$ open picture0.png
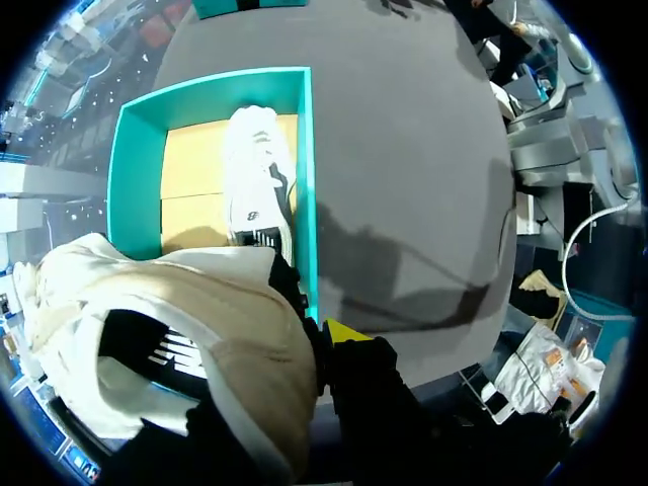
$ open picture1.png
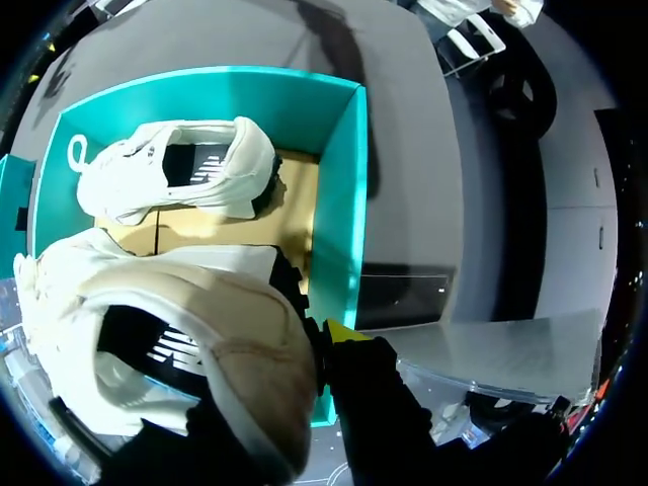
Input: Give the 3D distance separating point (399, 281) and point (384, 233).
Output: about 7.9 cm
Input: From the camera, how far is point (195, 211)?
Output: about 24.0 cm
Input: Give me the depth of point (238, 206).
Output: about 21.5 cm
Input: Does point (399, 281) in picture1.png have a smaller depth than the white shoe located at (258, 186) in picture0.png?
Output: no
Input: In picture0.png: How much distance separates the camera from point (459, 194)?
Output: about 39.2 cm
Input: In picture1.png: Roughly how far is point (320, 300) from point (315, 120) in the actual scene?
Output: about 18.4 cm
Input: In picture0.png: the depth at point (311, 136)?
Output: about 21.5 cm
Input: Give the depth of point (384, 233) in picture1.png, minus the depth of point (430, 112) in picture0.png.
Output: -6.6 cm
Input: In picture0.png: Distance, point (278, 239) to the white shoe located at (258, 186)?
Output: about 7.2 cm
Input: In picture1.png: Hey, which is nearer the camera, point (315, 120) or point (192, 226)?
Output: point (315, 120)
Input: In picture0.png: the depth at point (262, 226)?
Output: about 24.6 cm
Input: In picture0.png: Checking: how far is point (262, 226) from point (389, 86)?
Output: about 39.9 cm
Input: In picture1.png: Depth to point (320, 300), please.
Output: about 21.5 cm
